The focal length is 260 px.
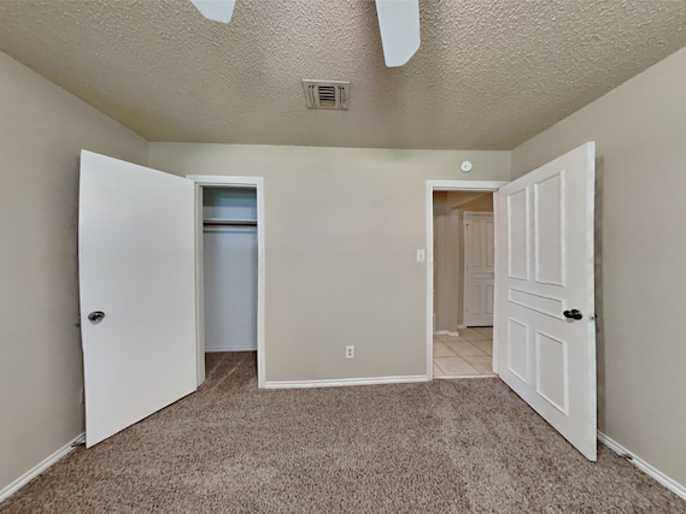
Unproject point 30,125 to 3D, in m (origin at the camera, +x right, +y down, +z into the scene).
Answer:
(-1.70, -0.72, 1.40)

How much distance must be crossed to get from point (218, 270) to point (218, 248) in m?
0.27

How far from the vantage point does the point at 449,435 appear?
5.65 feet

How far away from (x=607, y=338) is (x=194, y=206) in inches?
125

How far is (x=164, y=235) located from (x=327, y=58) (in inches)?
67.5

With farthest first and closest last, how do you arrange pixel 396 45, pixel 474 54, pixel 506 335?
pixel 506 335 → pixel 474 54 → pixel 396 45

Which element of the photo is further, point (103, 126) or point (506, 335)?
point (506, 335)

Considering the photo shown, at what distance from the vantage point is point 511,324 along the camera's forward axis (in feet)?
7.48

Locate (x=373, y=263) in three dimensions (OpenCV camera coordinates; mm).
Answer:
(284, 54, 2411)

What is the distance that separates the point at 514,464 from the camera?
1491 mm

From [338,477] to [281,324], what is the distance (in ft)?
4.06

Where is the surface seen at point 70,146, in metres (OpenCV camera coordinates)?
(-1.71, -0.70, 1.61)

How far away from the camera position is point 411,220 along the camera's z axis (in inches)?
95.5

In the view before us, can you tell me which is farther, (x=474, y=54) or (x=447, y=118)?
(x=447, y=118)

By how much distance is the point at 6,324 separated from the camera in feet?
4.27

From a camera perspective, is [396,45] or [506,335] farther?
[506,335]

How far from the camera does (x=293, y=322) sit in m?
2.36

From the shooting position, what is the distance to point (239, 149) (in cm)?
230

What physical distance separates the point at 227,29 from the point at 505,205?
7.75 ft

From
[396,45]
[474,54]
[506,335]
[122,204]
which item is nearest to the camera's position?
[396,45]

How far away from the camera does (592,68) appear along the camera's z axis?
1354 mm

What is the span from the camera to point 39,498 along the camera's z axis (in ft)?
4.24

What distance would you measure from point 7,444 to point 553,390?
10.4ft
